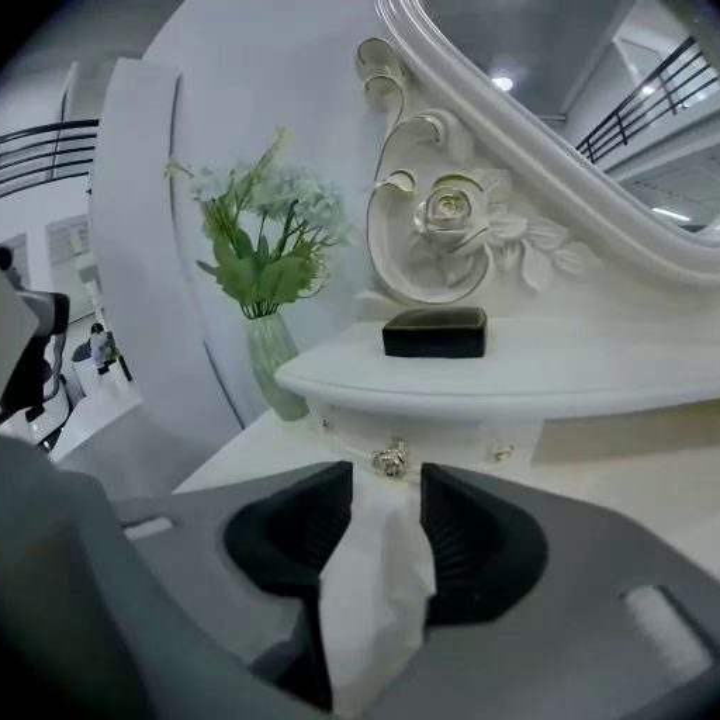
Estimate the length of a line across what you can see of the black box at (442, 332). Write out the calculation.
Real span ≈ 6.4 cm
Edge pixels: (383, 332), (485, 332)
Span in the image = 485 - 383 = 102 px
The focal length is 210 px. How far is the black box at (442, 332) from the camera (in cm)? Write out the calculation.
Depth = focal length * real span / span in the image = 210 * 6.4 / 102 = 13.2 cm
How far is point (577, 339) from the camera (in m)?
0.126
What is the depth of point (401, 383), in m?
0.113
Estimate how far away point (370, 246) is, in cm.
20.4
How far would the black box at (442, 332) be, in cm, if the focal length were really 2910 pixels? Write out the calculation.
Depth = focal length * real span / span in the image = 2910 * 6.4 / 102 = 182.6 cm
